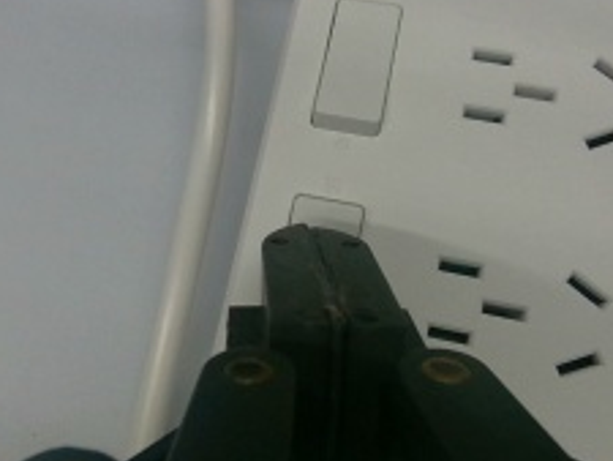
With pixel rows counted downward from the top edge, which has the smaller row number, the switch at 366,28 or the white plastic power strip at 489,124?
The switch
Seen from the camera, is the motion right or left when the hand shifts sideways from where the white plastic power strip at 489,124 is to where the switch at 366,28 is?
Left
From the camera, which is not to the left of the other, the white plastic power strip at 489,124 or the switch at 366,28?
The white plastic power strip
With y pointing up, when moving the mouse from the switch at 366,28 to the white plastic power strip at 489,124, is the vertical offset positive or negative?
Negative
